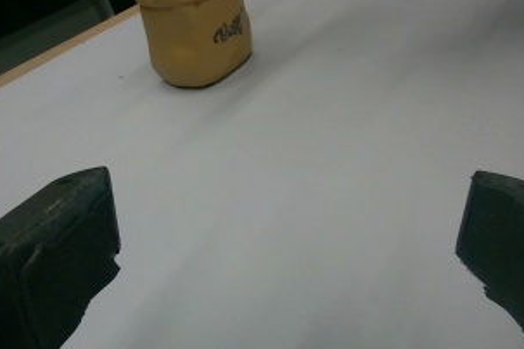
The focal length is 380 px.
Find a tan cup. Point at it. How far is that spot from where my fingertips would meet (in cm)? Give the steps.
Where the fingertips would meet: pixel (294, 207), depth ≈ 11.2 cm
Tan cup: pixel (196, 23), depth ≈ 25.6 cm
Forward = object depth - fingertip depth = 25.6 - 11.2 = 14.4 cm
Right of the fingertips ≈ -5.4 cm
Down from the fingertips ≈ -12.4 cm
Straight-line distance = sqrt(forward^2 + right^2 + down^2) = sqrt(14.4^2 + (-5.4)^2 + (-12.4)^2) = 19.8 cm
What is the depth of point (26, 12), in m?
1.48
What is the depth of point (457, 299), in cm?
14.0
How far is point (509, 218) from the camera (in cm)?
7.6
